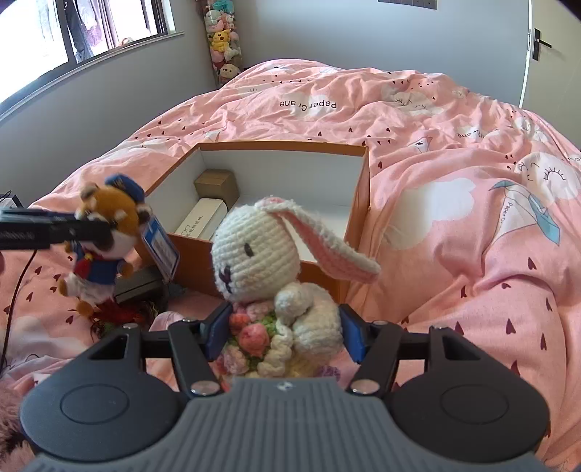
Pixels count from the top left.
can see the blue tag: yep
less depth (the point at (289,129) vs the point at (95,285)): point at (95,285)
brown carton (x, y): (216,185)
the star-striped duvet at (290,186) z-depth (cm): not found
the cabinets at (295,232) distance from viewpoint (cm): not in the image
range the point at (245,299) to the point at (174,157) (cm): 55.4
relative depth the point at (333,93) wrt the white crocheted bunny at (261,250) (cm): 60.3
